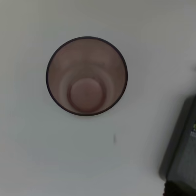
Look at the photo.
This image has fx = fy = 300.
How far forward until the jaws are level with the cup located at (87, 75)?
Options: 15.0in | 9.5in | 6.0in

9.5in

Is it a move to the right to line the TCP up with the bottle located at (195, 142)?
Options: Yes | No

Yes

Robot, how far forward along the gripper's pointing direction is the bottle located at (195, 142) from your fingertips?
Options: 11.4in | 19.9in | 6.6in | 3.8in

6.6in

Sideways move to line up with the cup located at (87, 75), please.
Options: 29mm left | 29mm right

29mm right

